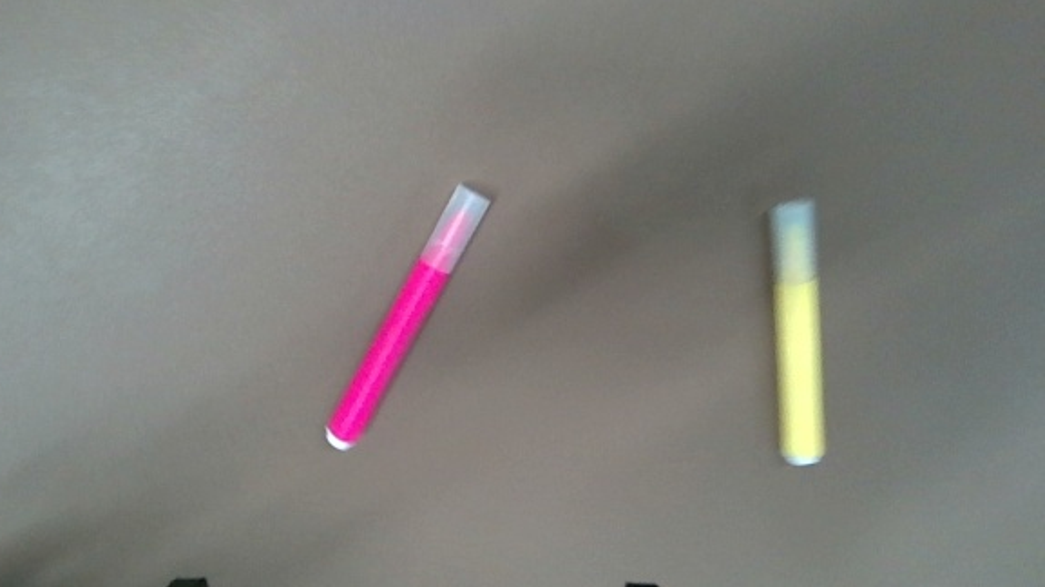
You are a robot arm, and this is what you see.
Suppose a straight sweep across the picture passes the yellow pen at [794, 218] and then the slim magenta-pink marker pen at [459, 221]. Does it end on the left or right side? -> Left.
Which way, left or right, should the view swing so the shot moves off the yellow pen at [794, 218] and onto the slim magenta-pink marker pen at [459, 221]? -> Left.
